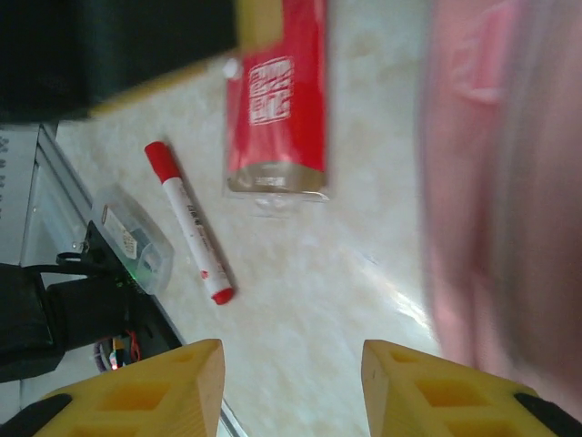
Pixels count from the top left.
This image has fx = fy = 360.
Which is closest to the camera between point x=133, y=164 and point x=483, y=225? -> point x=483, y=225
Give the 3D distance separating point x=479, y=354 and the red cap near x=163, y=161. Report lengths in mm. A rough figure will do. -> 251
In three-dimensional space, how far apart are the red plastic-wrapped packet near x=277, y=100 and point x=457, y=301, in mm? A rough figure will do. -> 149
